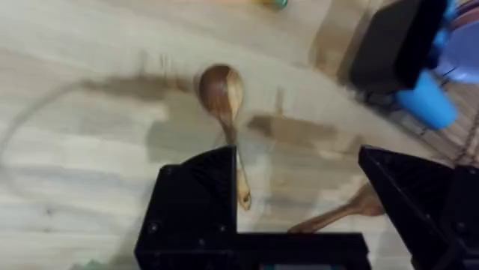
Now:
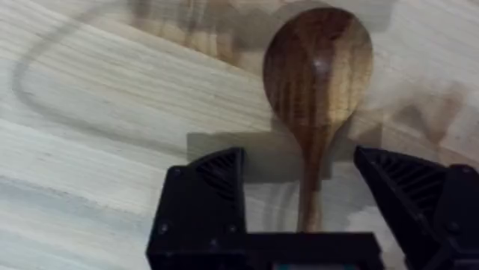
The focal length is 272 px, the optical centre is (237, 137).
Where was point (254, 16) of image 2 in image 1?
[190, 69]
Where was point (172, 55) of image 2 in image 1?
[156, 90]
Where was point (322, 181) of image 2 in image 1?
[236, 140]
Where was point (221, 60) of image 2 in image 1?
[179, 89]
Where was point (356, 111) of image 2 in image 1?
[242, 104]
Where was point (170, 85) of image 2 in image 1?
[156, 104]
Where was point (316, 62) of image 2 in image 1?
[220, 85]
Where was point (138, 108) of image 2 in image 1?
[141, 117]
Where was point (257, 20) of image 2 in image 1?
[192, 71]
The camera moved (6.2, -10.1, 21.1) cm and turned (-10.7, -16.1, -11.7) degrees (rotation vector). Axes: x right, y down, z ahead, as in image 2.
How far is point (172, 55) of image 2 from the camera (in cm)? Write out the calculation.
Same point in image 1: (156, 90)
Lens distortion: small
Without the rotation = (156, 90) rotated by (10.7, 16.1, 11.7) degrees = (249, 30)
Parallax in x = 249 - 172 = 77 px
Pixels from centre = 249 - 237 = 12 px
Depth = (focal length * move right - pixels from centre * move ahead) / parallax = (272 * 6.2 - 12 * 21.1) / 77 = (1686.4 - 253.2) / 77 = 1433.2 / 77 = 18.6 cm
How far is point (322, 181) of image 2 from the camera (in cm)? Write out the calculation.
Same point in image 1: (236, 140)
Lens distortion: small
Without the rotation = (236, 140) rotated by (10.7, 16.1, 11.7) degrees = (319, 96)
Parallax in y = 96 - 181 = -85 px
Pixels from centre = 96 - 137 = -41 px
Depth = (focal length * move down - pixels from centre * move ahead) / parallax = (272 * (-10.1) - (-41) * 21.1) / (-85) = (-2747.2 - (-865.1)) / (-85) = -1882.1 / (-85) = 22.1 cm
